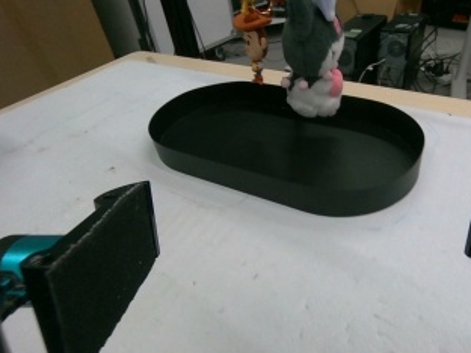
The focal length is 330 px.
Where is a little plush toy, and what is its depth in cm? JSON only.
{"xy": [313, 32], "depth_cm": 29.7}
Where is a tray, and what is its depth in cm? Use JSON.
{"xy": [332, 166], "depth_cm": 31.9}
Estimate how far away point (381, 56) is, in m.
1.64
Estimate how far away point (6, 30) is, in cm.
149.2
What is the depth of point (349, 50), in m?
1.49
